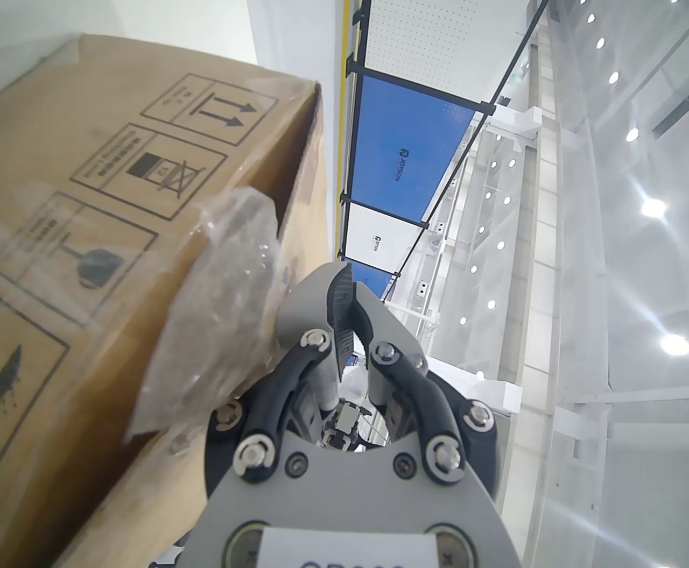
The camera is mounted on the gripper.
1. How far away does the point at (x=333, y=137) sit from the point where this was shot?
Roughly 2.21m.
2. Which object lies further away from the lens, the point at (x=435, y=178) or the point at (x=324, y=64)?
The point at (x=435, y=178).
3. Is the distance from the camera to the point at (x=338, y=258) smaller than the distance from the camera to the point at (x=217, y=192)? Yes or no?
No.
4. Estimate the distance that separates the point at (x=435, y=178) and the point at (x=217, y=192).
Roughly 2.70m.
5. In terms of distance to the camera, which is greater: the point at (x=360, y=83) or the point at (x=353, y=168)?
The point at (x=353, y=168).
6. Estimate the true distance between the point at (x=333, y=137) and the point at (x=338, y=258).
Roughly 2.36m.
